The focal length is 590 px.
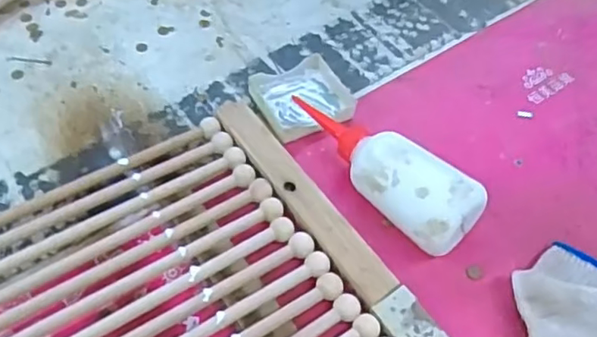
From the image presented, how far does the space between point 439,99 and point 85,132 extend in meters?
0.319

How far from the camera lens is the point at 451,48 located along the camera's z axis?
1.945 feet

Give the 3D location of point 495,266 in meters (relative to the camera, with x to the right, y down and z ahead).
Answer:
(0.150, 0.075, 0.449)

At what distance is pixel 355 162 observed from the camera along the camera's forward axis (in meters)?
0.458

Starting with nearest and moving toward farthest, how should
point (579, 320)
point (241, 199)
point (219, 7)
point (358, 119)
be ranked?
point (579, 320) → point (241, 199) → point (358, 119) → point (219, 7)

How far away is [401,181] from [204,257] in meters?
0.156

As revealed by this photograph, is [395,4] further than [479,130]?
Yes

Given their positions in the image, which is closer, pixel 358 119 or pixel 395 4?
pixel 358 119

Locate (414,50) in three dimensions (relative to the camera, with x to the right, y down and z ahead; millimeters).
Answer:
(115, -117, 588)

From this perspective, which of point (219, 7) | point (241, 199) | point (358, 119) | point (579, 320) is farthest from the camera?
point (219, 7)

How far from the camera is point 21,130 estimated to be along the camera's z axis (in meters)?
0.498

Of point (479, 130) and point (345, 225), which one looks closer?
point (345, 225)

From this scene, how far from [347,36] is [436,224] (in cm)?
25.2

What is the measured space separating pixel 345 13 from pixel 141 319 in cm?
37.0

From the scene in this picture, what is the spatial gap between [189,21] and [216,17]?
1.06 inches

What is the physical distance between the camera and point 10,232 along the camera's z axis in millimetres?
439

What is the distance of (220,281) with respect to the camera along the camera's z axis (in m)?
0.420

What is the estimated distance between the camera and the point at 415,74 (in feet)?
1.870

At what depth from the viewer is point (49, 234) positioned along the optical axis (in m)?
0.442

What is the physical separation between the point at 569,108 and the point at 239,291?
0.354m

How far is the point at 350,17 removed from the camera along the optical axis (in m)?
0.610

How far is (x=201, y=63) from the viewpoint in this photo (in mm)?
559

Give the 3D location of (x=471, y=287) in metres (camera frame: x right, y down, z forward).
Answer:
(0.130, 0.089, 0.444)
